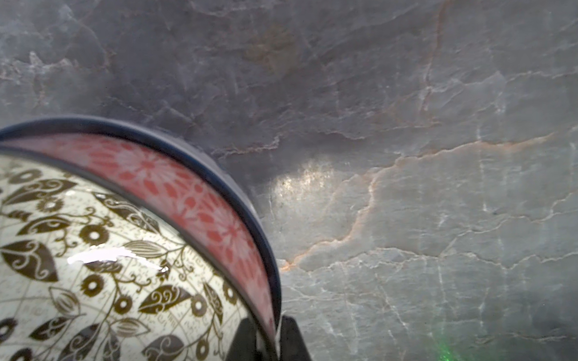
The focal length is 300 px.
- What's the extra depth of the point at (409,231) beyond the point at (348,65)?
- 0.034 metres
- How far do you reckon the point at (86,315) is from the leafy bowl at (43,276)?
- 0.024 metres
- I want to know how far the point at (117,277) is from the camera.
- 0.135 metres
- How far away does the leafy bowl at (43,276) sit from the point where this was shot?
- 0.116 metres
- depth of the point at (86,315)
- 0.128 metres
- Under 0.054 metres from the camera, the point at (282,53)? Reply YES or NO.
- NO
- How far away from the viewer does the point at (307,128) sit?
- 0.138 metres
